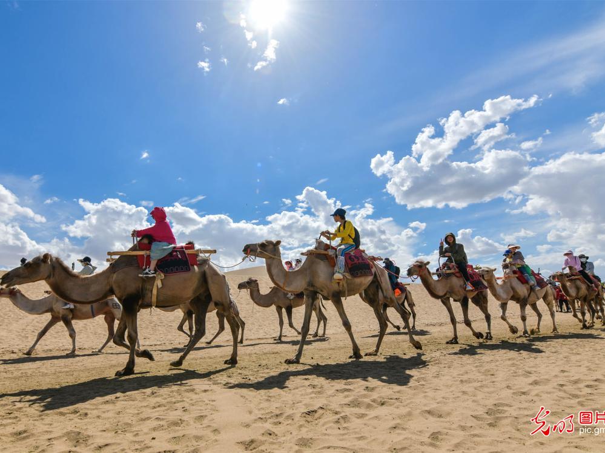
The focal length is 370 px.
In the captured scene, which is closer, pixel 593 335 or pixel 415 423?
pixel 415 423

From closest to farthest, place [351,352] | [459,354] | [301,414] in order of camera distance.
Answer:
[301,414], [459,354], [351,352]

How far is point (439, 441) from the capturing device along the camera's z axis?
13.8 feet

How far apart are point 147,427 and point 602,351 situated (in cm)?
1140

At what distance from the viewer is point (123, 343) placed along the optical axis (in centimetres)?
886

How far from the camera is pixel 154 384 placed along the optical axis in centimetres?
724

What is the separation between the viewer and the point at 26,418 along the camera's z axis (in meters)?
5.39

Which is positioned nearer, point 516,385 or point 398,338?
point 516,385

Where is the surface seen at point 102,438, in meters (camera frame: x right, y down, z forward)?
(-2.38, 2.54, 4.48)

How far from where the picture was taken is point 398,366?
28.9 feet

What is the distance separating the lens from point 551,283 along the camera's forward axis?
22588 mm

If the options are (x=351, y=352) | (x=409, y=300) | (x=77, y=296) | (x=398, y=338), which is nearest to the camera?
(x=77, y=296)

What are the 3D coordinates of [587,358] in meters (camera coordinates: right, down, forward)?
(6.90, 3.22, 8.94)

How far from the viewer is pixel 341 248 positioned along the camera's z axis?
33.9ft

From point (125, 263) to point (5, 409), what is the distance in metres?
3.54

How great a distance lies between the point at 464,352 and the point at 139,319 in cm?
2424

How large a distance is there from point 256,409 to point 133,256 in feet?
17.1

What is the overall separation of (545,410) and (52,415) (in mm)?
7005

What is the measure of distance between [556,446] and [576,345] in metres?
9.49

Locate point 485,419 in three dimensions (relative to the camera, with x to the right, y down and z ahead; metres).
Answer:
(2.42, 2.55, 4.87)

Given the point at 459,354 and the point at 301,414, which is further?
the point at 459,354

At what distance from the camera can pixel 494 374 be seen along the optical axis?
7511mm

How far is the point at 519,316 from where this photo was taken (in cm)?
3418
